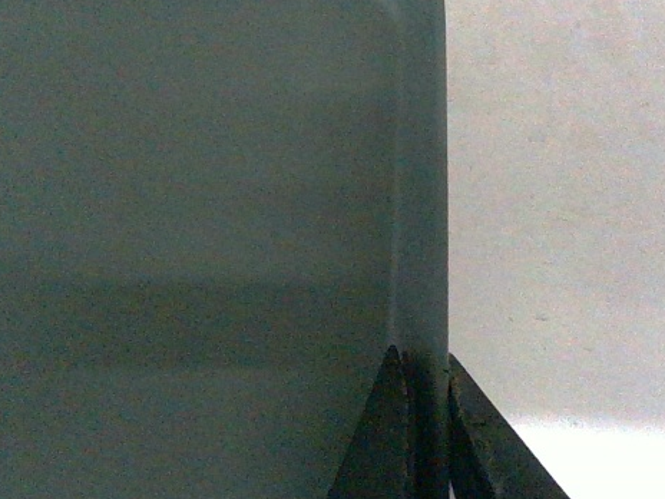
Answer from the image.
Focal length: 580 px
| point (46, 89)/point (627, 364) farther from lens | point (627, 364) |
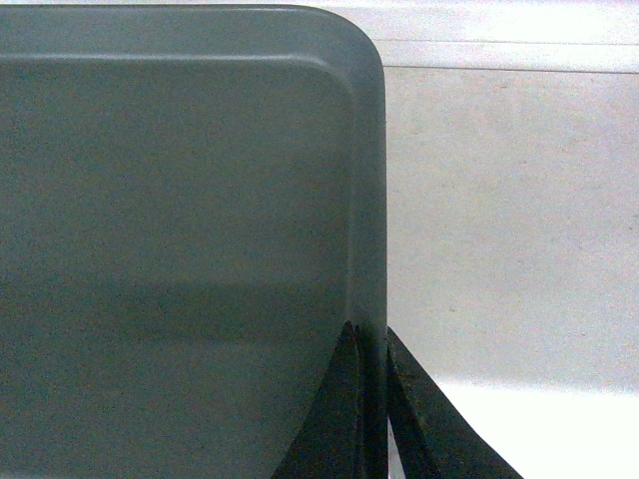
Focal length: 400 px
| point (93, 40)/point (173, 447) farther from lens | point (93, 40) |
